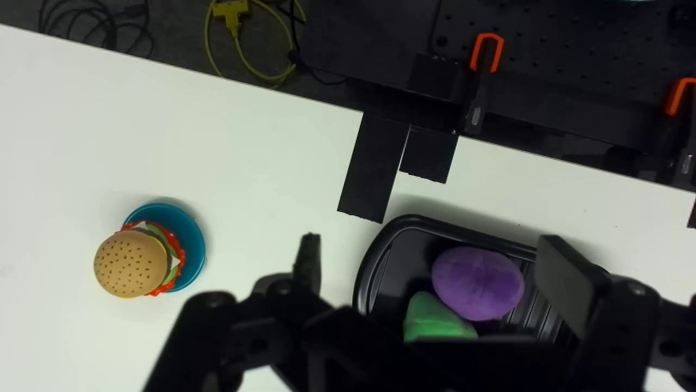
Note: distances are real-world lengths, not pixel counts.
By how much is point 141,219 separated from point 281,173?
0.543 feet

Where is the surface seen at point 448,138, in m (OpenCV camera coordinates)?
(0.102, -0.061, 0.413)

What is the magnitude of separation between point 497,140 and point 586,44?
5.25 inches

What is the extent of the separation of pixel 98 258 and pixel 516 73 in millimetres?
476

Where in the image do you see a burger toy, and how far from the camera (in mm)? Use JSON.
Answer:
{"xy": [130, 263], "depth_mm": 392}

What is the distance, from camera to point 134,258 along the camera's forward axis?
39.3 cm

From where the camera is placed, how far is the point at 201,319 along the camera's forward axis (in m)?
0.101

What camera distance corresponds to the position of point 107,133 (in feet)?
1.458

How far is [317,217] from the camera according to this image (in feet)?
1.425

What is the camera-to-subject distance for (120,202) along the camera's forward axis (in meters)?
0.451

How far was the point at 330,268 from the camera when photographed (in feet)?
1.434

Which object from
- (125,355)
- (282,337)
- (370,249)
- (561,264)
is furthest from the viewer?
(125,355)

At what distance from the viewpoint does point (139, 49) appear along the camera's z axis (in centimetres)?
123.6

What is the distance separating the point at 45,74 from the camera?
443 mm

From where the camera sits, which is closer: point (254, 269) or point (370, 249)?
point (370, 249)

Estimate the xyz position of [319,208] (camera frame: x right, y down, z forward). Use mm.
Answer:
(-32, 12, 433)

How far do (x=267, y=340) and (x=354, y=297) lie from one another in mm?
308

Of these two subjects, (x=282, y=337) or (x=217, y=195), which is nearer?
(x=282, y=337)
